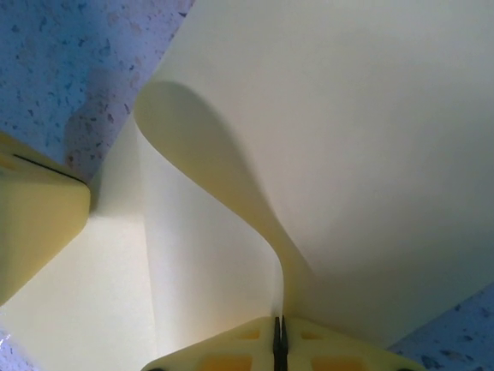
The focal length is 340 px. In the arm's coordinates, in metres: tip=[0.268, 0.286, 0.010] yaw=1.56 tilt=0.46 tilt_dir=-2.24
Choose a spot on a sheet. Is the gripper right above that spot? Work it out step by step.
Sheet: pixel (385, 154)
Spot straight below the gripper: (282, 330)
Offset right in the image ~ 0.025 m
Offset up in the image ~ 0.049 m
Image right, in the arm's axes = (cos(yaw), sin(yaw)) = (cos(1.56), sin(1.56)) = (0.011, 1.000)
Image up, in the arm's axes = (-sin(yaw), cos(yaw)) = (-1.000, 0.011)
Move = offset right * image right + offset up * image up = 0.025 * (0.011, 1.000) + 0.049 * (-1.000, 0.011) = (-0.049, 0.026) m
Goal = tip + move = (0.268, 0.286) + (-0.049, 0.026) = (0.219, 0.312) m
Distance to move = sqrt((-0.049)**2 + 0.026**2) = 0.055 m
Lined up (within 0.02 m)? 0.055 >= 0.02, so no
